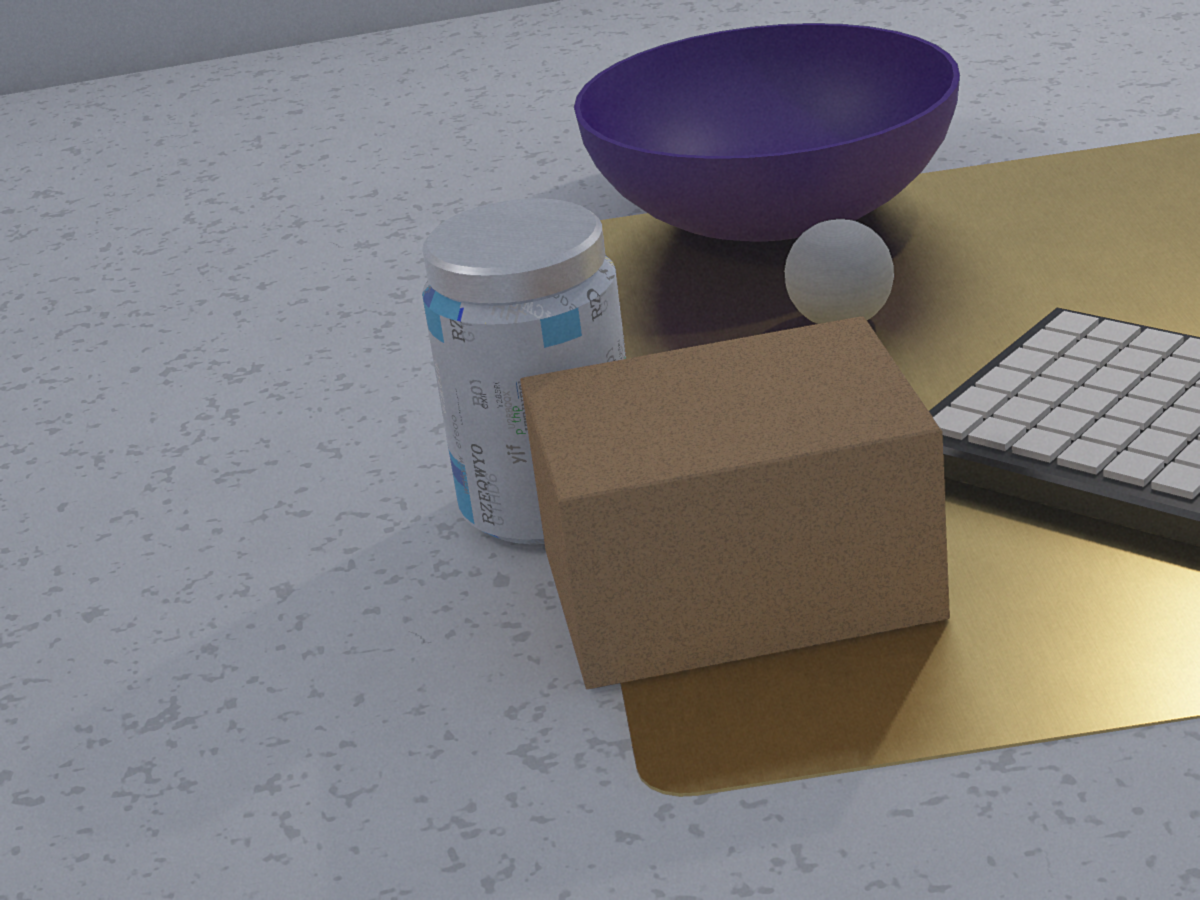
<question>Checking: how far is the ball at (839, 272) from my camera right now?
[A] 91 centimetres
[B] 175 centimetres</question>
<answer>A</answer>
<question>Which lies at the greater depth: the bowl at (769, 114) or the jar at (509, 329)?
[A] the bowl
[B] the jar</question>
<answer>A</answer>
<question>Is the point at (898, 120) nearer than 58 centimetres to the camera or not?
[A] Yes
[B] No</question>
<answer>B</answer>
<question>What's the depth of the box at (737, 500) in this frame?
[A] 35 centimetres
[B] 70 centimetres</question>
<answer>B</answer>
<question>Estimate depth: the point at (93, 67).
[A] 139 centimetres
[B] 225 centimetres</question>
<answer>A</answer>
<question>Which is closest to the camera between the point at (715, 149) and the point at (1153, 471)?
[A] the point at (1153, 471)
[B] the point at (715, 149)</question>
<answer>A</answer>
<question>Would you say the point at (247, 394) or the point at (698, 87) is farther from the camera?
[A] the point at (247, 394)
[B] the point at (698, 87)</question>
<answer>B</answer>
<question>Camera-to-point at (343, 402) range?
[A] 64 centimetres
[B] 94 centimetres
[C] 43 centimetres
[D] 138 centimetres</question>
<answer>B</answer>
